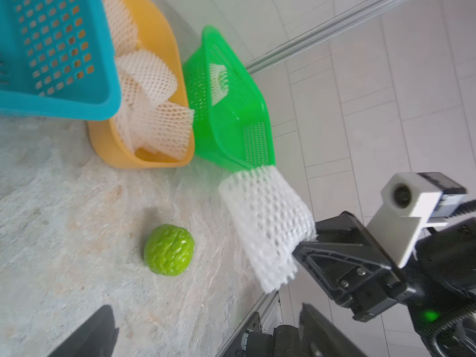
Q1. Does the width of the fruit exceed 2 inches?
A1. yes

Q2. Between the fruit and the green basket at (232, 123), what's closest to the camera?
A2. the fruit

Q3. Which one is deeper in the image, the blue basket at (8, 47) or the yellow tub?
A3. the yellow tub

